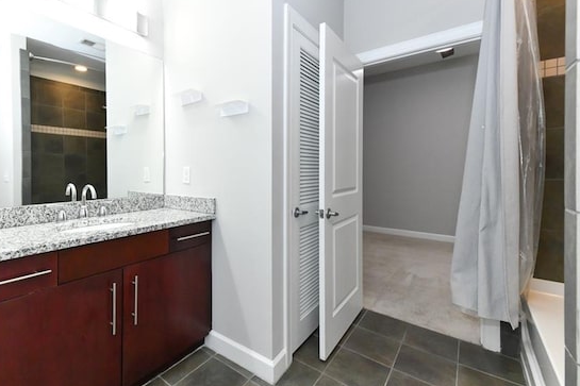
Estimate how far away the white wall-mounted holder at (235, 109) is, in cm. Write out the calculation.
Opposite edges: (219, 111), (249, 105)
Actual span ≈ 18.4 cm
Apparent span = √((249 − 219)² + (111 − 105)²) = 31 px
Focal length ≈ 280 px
Distance from the camera = focal length × actual span ÷ apparent span = 280 × 18.4 ÷ 31 = 166.2 cm
